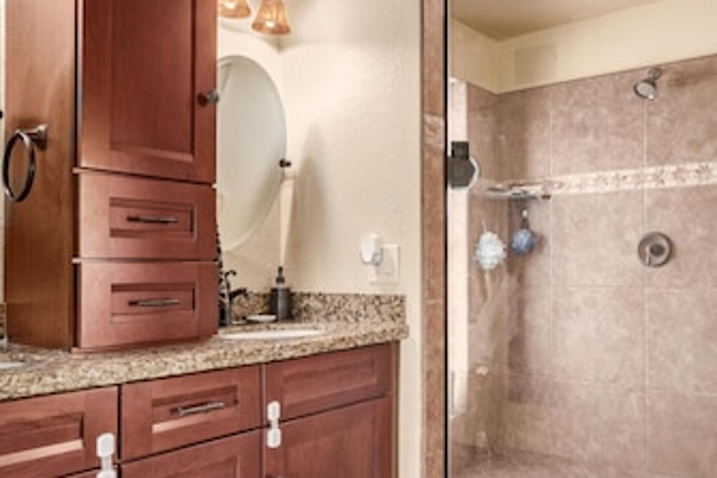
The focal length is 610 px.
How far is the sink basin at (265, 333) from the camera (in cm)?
194.6
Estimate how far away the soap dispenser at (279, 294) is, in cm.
229.9
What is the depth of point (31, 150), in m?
1.491
